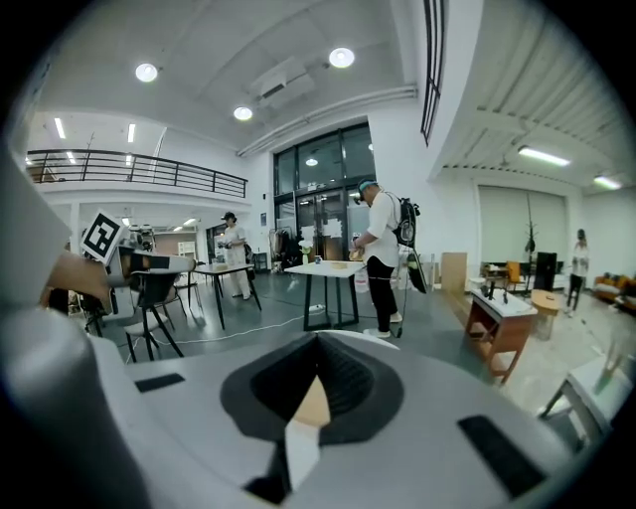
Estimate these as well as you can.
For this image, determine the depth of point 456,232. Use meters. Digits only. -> 2.617
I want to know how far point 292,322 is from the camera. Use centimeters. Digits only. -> 183.7
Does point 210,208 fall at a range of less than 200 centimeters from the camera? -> No
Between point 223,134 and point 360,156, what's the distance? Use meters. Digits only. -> 4.737
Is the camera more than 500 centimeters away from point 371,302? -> No
